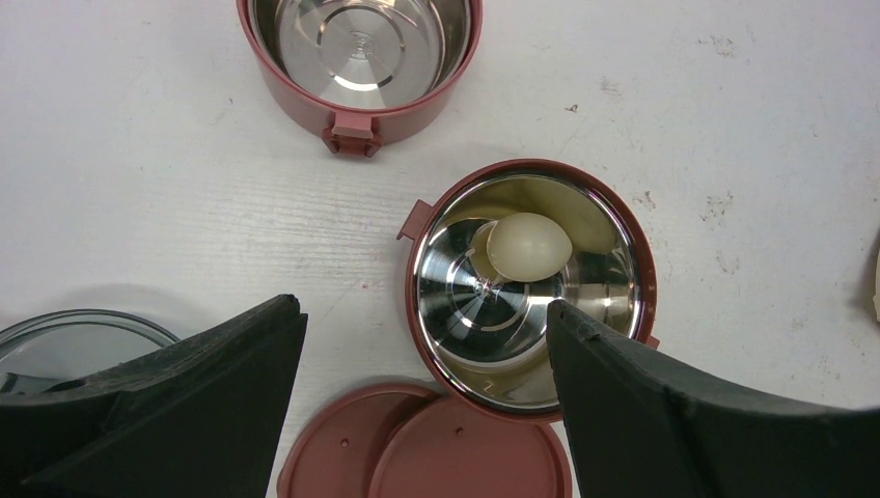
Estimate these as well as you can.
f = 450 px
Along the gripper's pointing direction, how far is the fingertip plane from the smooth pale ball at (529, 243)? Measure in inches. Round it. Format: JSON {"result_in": 5}
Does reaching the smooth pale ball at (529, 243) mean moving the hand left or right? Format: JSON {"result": "right"}
